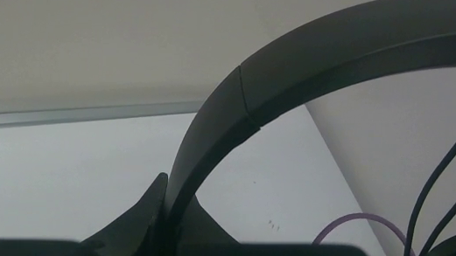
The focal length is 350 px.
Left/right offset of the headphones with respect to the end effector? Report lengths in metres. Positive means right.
+0.046
